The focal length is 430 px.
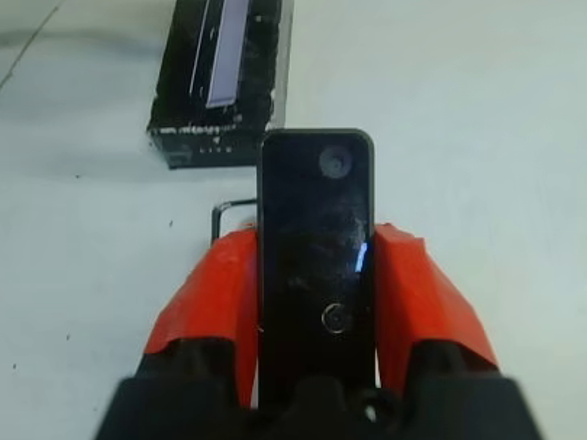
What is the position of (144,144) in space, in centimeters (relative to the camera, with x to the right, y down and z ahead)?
(-7.1, -3.6, 21.7)

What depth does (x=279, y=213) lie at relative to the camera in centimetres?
11.0

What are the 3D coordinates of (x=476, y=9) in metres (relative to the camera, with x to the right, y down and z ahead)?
(0.094, -0.108, 0.234)

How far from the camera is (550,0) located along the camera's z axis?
230mm

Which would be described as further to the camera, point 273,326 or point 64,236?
point 64,236

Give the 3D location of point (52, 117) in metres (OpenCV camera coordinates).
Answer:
(-0.123, -0.051, 0.235)

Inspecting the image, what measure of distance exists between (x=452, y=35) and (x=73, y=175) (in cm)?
19.7

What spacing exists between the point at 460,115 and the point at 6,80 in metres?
0.24

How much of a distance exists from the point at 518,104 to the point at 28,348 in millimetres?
232

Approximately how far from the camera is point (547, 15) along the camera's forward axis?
22.5 cm

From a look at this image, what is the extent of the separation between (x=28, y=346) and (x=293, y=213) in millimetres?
132

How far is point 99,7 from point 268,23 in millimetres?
128

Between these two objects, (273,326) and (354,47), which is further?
(354,47)

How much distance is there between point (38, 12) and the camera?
0.28 m

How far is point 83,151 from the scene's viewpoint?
0.722 feet

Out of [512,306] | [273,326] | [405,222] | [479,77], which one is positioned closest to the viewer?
[273,326]

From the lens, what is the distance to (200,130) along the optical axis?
7.27 inches

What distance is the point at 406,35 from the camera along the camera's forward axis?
0.23 m

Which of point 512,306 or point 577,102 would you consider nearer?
point 512,306

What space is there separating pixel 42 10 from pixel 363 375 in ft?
0.97

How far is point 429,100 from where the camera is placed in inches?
8.15

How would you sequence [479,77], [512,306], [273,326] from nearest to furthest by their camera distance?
[273,326] < [512,306] < [479,77]

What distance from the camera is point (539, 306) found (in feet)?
0.50
